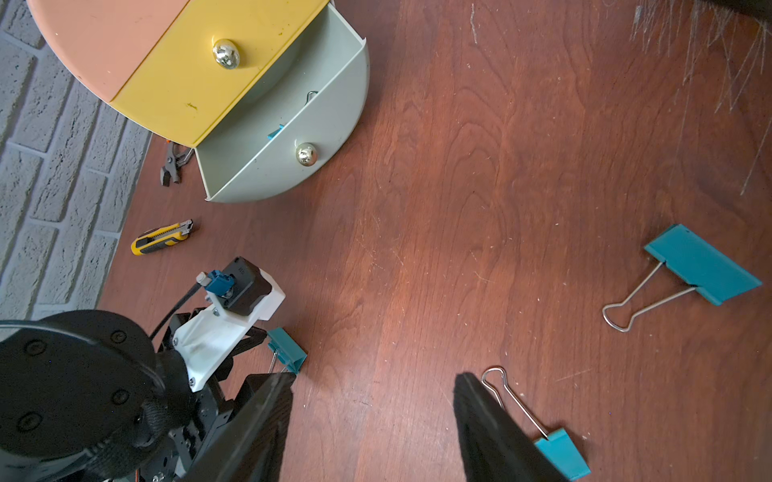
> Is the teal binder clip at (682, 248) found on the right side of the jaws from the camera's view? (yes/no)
Yes
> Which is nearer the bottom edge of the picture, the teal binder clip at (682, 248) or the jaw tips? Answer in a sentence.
The jaw tips are nearer the bottom of the picture than the teal binder clip at (682, 248).
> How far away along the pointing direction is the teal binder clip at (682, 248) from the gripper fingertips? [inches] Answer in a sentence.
Counting only the direction the gripper points, the teal binder clip at (682, 248) is ahead of the jaw tips by 4.3 in.
